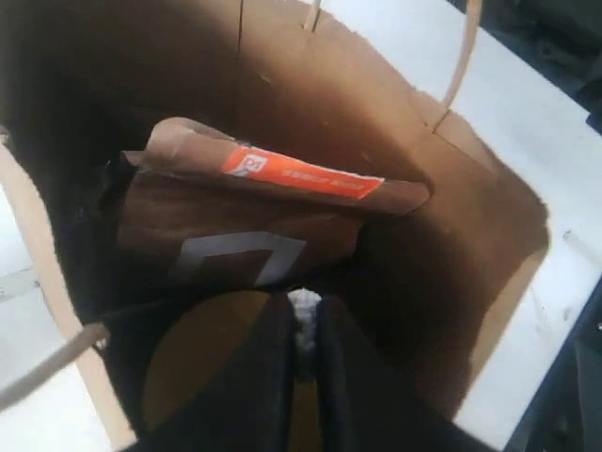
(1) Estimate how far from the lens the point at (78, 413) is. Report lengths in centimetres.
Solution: Looks like 33.0 centimetres.
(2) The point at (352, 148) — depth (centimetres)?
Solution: The point at (352, 148) sits about 23.5 centimetres away.
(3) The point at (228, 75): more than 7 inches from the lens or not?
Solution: Yes
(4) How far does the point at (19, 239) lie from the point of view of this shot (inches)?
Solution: About 14.9 inches from the camera.
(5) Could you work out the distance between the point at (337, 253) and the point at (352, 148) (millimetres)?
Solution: Around 60 millimetres.
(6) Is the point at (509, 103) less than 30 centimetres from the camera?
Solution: No
